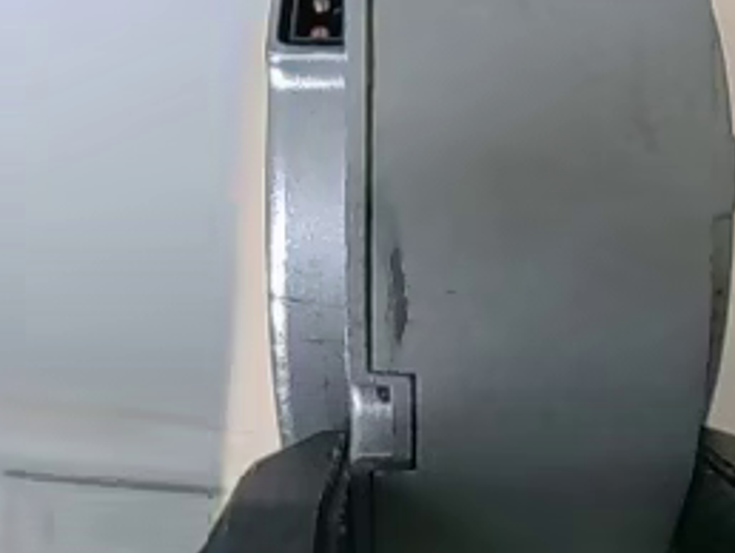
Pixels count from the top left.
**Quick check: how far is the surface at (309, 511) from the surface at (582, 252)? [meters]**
0.027 meters

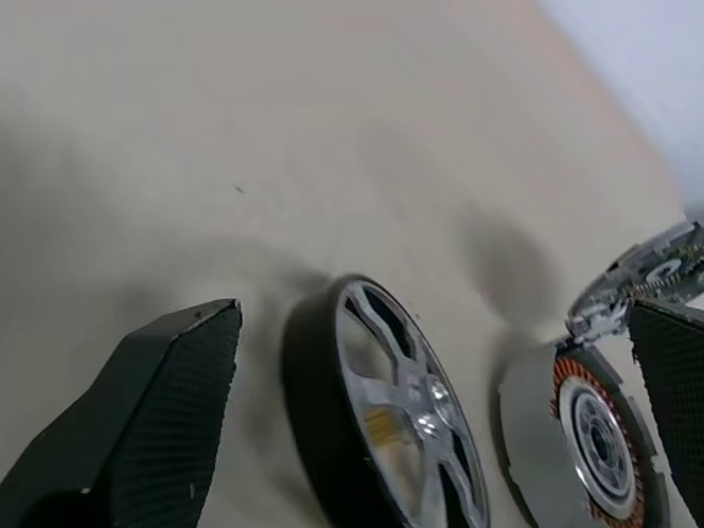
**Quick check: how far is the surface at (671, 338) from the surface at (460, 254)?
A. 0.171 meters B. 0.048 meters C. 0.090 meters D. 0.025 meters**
A

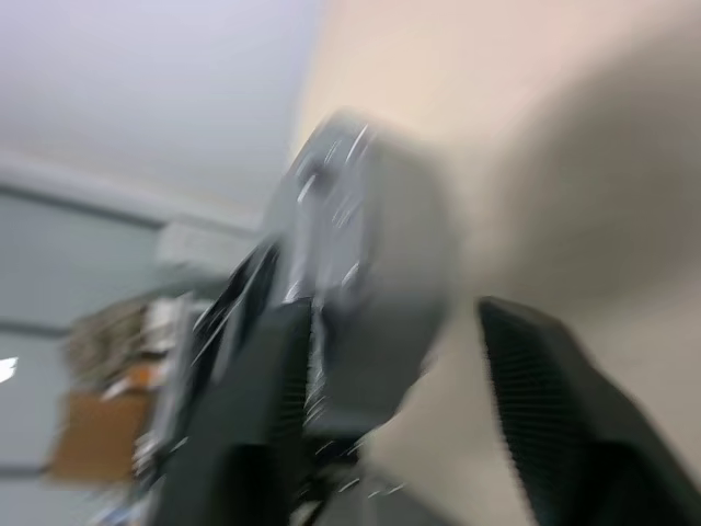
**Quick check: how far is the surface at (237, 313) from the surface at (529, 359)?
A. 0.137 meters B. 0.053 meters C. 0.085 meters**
C

